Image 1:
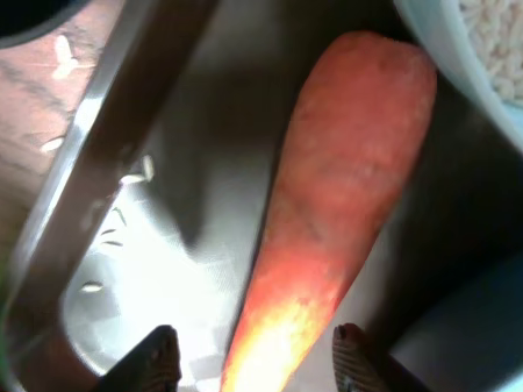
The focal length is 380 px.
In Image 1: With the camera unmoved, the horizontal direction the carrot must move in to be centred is left.
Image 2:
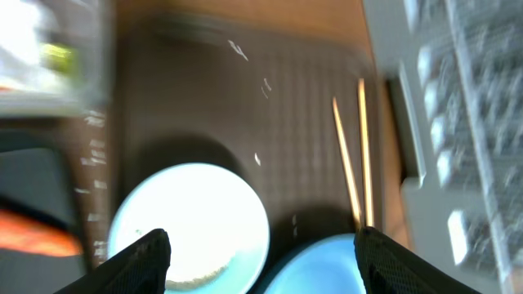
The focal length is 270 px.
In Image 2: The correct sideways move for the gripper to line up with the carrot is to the left.
